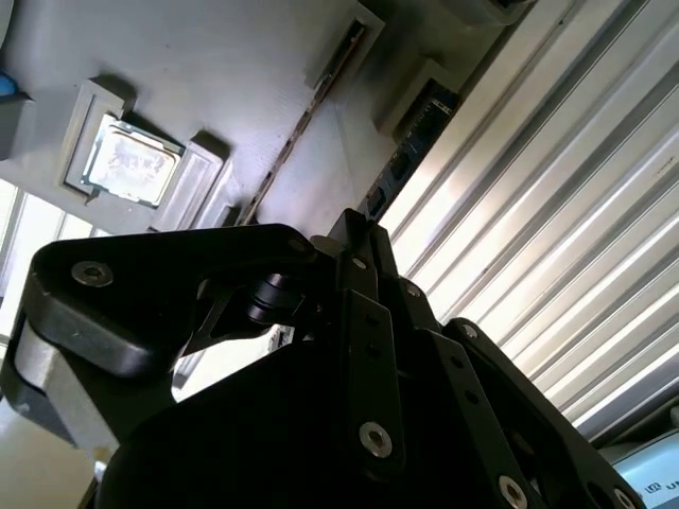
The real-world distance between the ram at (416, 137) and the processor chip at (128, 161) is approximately 130 millimetres.
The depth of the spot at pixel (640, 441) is 303 millimetres.
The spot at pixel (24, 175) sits 202 millimetres from the camera.
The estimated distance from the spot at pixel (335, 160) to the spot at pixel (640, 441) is 304 millimetres.
